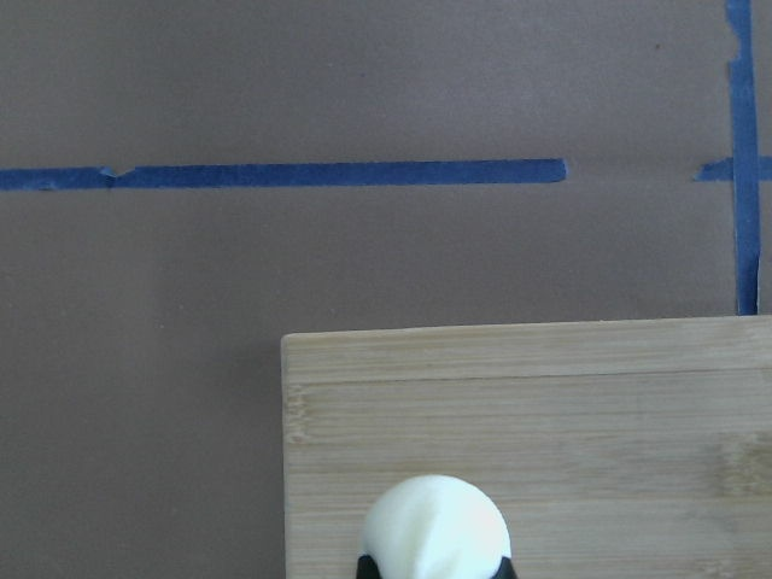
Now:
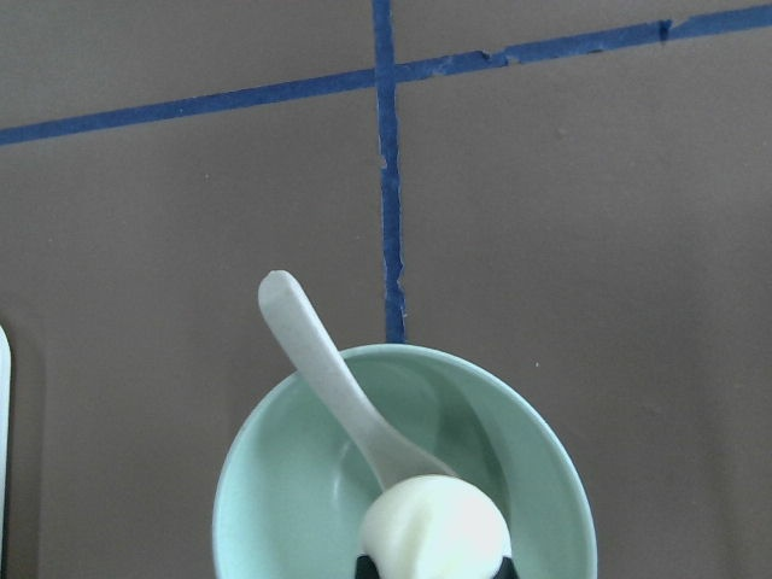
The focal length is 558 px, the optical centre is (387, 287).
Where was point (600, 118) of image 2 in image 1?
[41, 261]
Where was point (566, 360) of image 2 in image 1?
out of view
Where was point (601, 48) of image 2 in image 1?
[52, 187]
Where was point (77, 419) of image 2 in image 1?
out of view
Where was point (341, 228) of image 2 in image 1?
out of view
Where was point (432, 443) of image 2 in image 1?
out of view
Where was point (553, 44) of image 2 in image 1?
[8, 175]
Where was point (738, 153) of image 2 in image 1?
[158, 313]
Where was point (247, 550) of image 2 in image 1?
out of view
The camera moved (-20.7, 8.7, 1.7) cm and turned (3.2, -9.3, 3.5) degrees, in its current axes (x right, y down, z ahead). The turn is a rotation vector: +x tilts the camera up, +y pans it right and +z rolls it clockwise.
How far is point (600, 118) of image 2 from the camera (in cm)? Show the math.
Match in image 1: (41, 261)
Lens distortion: small
With the camera's turn undone = (41, 261) rotated by (-3.2, 9.3, -3.5) degrees = (156, 310)
Parallax in x = 156 - 600 = -444 px
Pixels from centre = 156 - 387 = -231 px
Depth = (focal length × move right - pixels from centre × move ahead) / parallax = (558 × (-20.7) - (-231) × 1.7) / (-444) = (-11550.6 - (-392.7)) / (-444) = -11157.9 / (-444) = 25.1 cm
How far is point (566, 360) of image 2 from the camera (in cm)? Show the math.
Match in image 1: out of view, so can't triangulate
Estimated depth ≈ 24.4 cm
